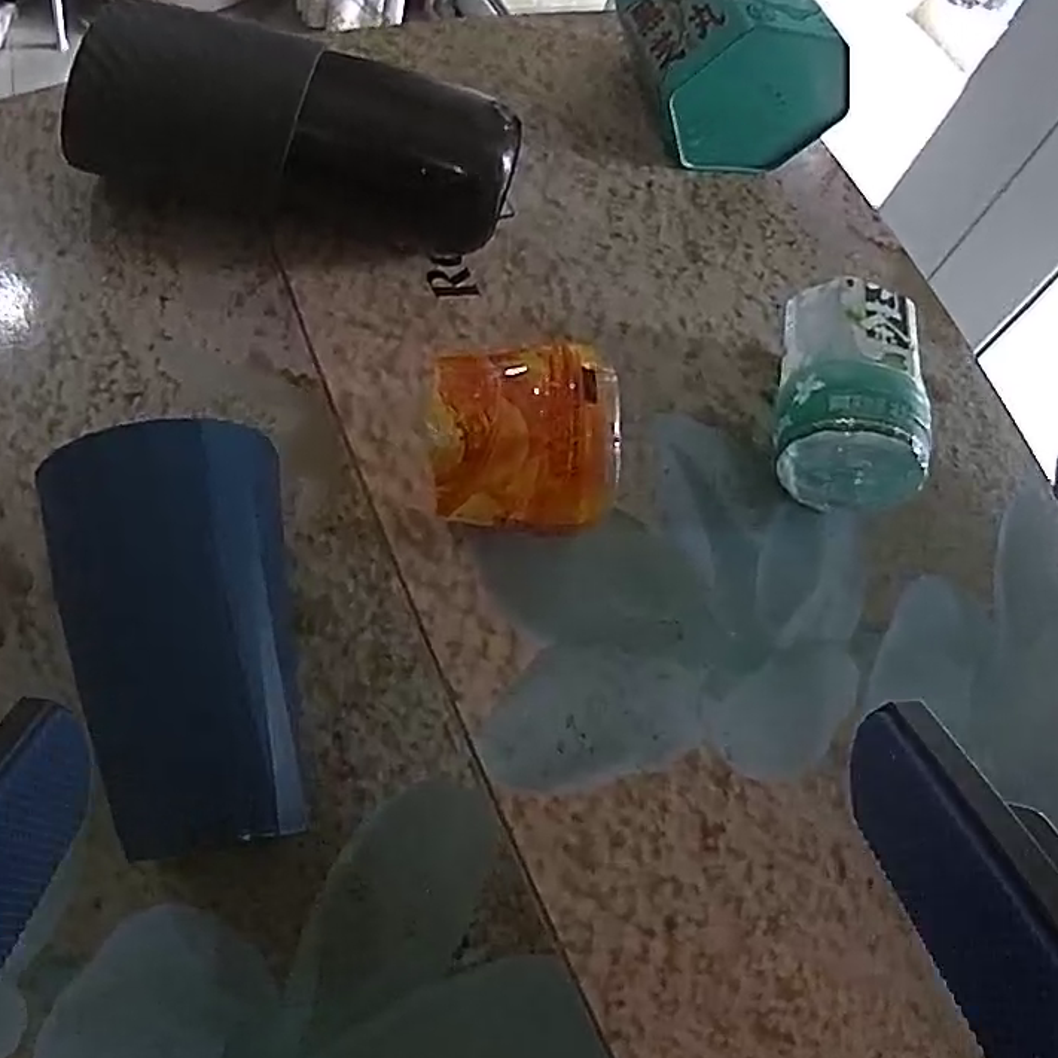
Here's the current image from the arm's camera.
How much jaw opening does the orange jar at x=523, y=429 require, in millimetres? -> ~59 mm
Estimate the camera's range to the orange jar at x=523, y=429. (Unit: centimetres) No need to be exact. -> ~28 cm
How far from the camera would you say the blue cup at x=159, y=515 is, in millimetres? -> ~234 mm
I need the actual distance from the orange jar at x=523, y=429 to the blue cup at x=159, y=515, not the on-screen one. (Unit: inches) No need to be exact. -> ~4 in
